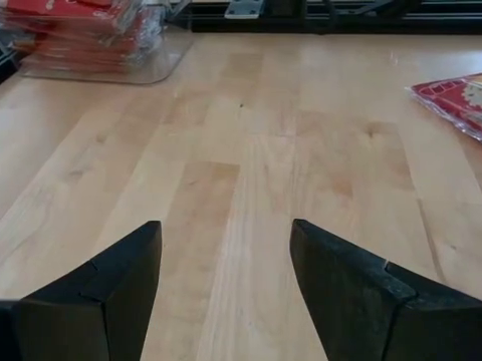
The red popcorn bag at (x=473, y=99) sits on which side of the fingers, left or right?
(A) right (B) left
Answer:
A
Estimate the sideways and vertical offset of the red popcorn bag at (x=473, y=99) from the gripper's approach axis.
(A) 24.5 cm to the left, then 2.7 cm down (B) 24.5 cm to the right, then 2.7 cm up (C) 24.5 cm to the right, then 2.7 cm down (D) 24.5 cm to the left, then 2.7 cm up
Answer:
B
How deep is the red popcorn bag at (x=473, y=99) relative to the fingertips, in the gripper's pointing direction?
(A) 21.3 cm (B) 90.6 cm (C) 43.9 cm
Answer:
A
